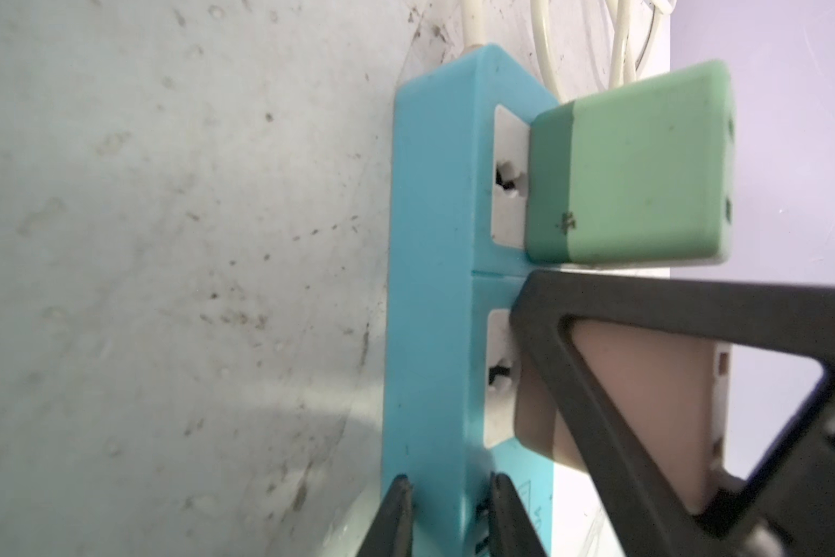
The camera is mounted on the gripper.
After turning the image 90 degrees clockwise, is the blue power strip at pixel (x=456, y=276) above or below the green plug at pixel (x=632, y=151)?
Answer:
above
After a quarter turn clockwise, is the green plug at pixel (x=632, y=151) above or below the blue power strip at pixel (x=456, y=276)?
Answer:
below
Which of the blue power strip at pixel (x=456, y=276) or the green plug at pixel (x=632, y=151) would a wiper moving downward from the image's top border reach sooner?
Answer:
the green plug
